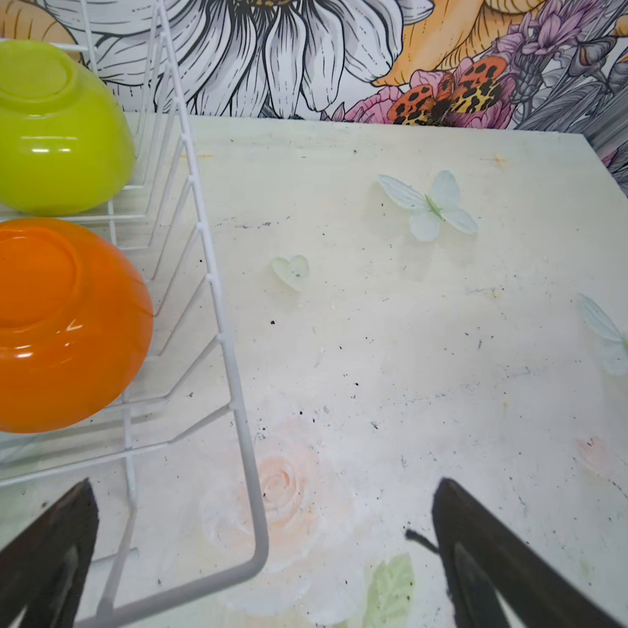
Relative to the lime-green bowl at (43, 130), is the gripper on the right or the left in this photo?
Answer:
Right
Straight-line check: does the orange bowl at (33, 326) lie more than 30 cm from the fingertips? Answer yes or no.
Answer:
No
which way does the orange bowl at (33, 326) move in the image to get to the lime-green bowl at (43, 130), up or down?
Answer:
Up
